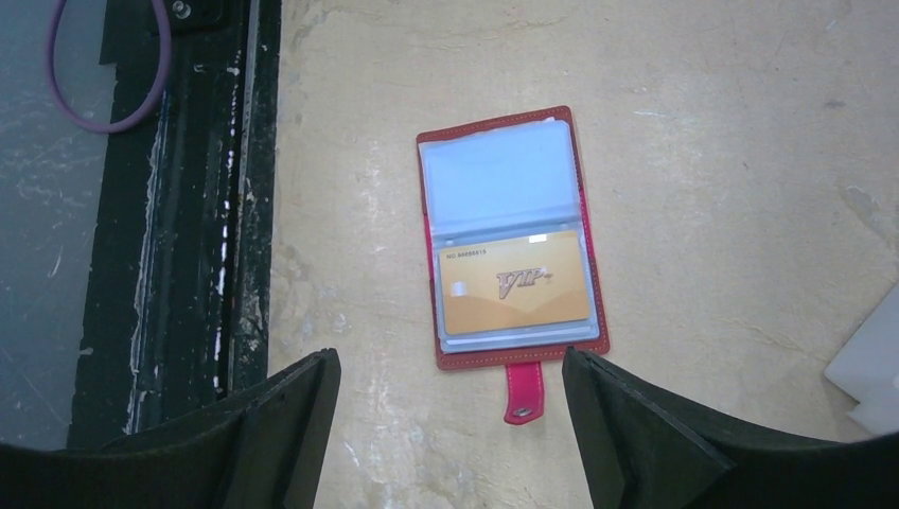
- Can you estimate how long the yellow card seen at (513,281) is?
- 85 mm.
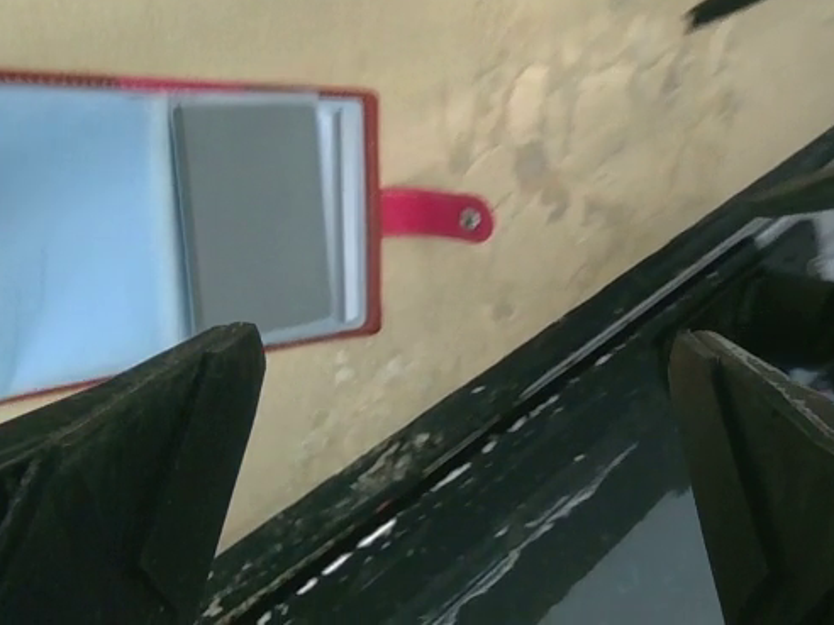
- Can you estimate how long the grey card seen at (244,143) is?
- 87 mm.
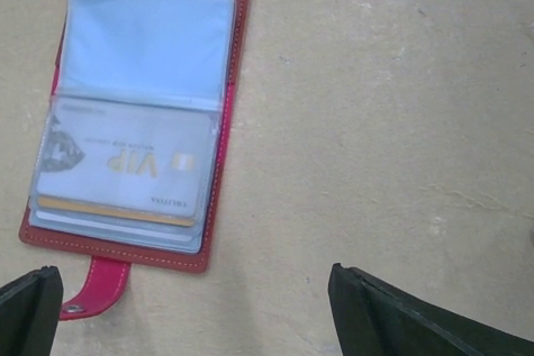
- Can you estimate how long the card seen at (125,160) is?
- 91 mm.
